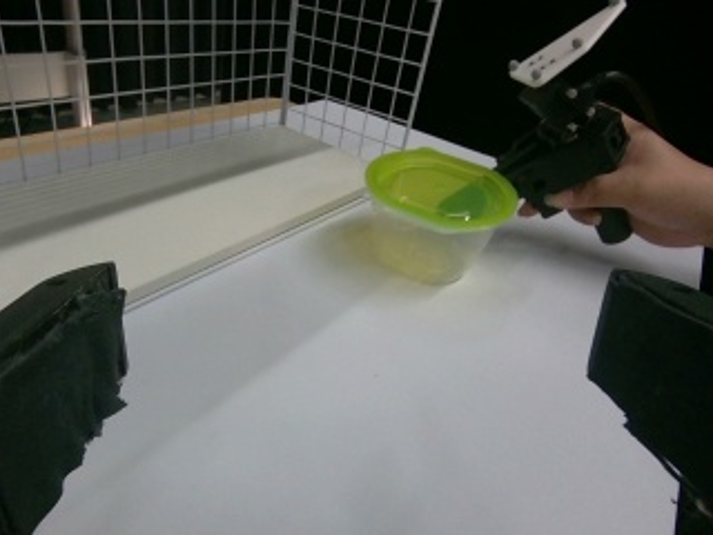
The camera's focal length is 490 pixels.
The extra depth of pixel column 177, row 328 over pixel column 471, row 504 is 5 centimetres.
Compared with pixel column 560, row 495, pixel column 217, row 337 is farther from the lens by 4 centimetres.
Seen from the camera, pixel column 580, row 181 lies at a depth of 36 centimetres.
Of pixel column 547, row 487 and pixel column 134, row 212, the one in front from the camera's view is pixel column 547, row 487.
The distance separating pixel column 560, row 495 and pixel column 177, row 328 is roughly 20 centimetres.
